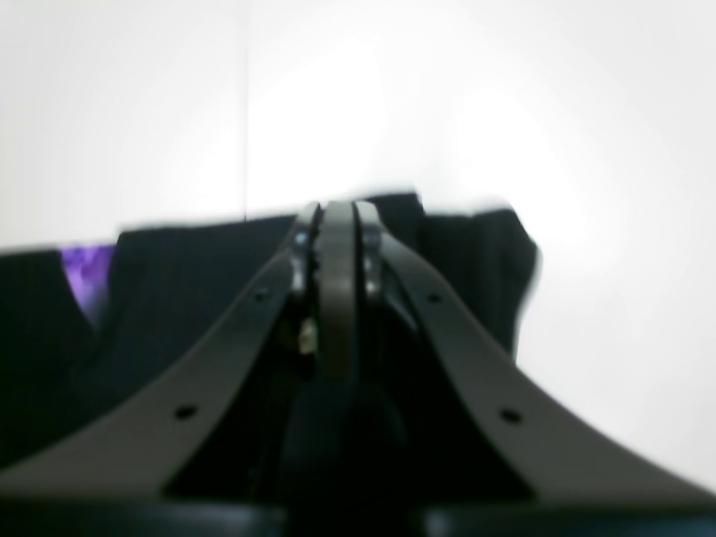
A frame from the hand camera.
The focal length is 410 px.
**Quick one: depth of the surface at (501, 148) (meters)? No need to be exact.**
0.21 m

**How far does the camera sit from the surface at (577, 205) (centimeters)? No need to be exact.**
21 cm

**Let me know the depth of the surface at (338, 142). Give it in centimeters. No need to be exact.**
23 cm

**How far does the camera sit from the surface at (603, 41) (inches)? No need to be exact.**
8 in

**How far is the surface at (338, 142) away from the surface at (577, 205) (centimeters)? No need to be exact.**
13 cm

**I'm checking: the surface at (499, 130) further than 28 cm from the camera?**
no

